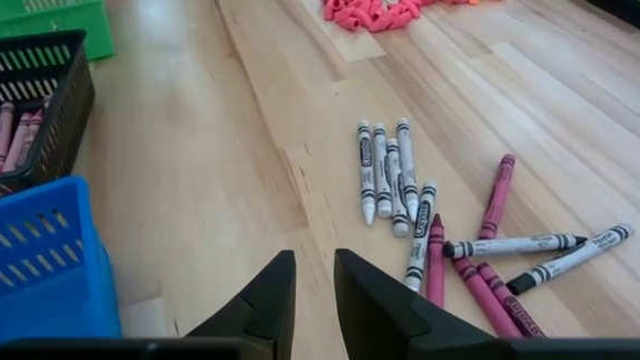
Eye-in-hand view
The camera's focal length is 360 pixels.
Which one's nearer to the gripper jaws — the white crayon at (401, 228) or the blue slotted plastic basket at (20, 257)?
=> the white crayon
what correction lines the end effector up with the black basket at (13, 70)? horizontal and vertical
=> 9.0 inches to the left and 2.1 inches up
5 inches forward along the gripper axis — would that still leave it short of the black basket at (13, 70)?
=> yep
